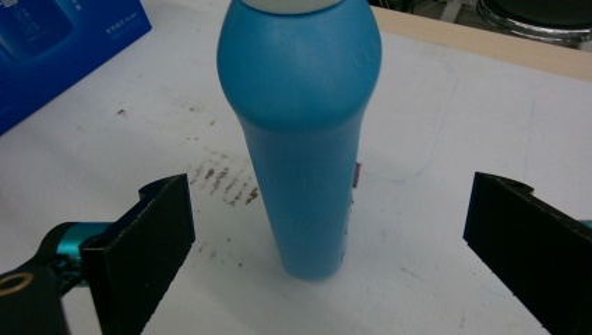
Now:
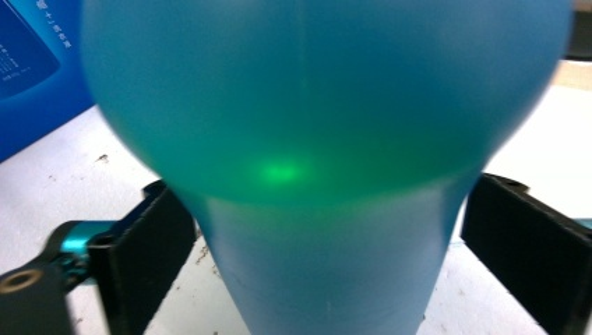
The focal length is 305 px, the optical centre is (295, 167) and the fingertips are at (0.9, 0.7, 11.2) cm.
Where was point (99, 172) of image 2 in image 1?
[120, 125]
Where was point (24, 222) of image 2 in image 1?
[65, 164]
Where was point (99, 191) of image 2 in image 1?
[123, 141]
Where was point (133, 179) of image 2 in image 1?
[150, 131]
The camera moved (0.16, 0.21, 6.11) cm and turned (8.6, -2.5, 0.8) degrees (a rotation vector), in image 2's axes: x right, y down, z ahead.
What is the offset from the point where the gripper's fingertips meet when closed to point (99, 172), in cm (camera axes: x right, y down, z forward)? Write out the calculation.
Same point in image 1: (120, 125)
Lens distortion: small
Without the rotation = (120, 125) rotated by (-8.6, 2.5, -0.8) degrees = (138, 174)
Parallax in x = 138 - 99 = 39 px
Pixels from centre = 138 - 295 = -157 px
Depth = (focal length × move right - pixels from centre × move ahead) / parallax = (305 × 0.16 - (-157) × 6.11) / 39 = (48.8 - (-959.27)) / 39 = 1008.07 / 39 = 25.8 cm
Right of the camera ≈ -16.7 cm
Down from the camera ≈ 0.5 cm
From the fingertips = (right, down, depth) - fingertips = (-16.7, 0.5, 25.8) - (0.9, 0.7, 11.2) = (-17.6, -0.2, 14.6) cm
Between the fingers? no
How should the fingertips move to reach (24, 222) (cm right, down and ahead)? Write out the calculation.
Same point in image 1: (65, 164)
Lens distortion: small
Without the rotation = (65, 164) rotated by (-8.6, 2.5, -0.8) degrees = (83, 213)
Parallax in x = 83 - 24 = 59 px
Pixels from centre = 83 - 295 = -212 px
Depth = (focal length × move right - pixels from centre × move ahead) / parallax = (305 × 0.16 - (-212) × 6.11) / 59 = (48.8 - (-1295.32)) / 59 = 1344.12 / 59 = 22.8 cm
Right of the camera ≈ -20.5 cm
Down from the camera ≈ 4.2 cm
From the fingertips = (right, down, depth) - fingertips = (-20.5, 4.2, 22.8) - (0.9, 0.7, 11.2) = (-21.4, 3.5, 11.6) cm
Between the fingers? no
